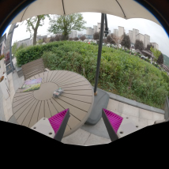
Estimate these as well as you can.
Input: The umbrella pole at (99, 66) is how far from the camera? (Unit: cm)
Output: Depth: 108.2 centimeters.
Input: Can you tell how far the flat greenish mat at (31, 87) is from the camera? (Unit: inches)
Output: The flat greenish mat at (31, 87) sits about 21.2 inches away.
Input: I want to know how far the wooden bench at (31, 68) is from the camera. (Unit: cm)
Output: Looks like 102.6 centimeters.
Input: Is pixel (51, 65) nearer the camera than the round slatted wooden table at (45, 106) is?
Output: No.
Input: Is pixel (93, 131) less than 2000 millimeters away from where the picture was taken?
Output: Yes.
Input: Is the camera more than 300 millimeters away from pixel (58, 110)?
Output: Yes.
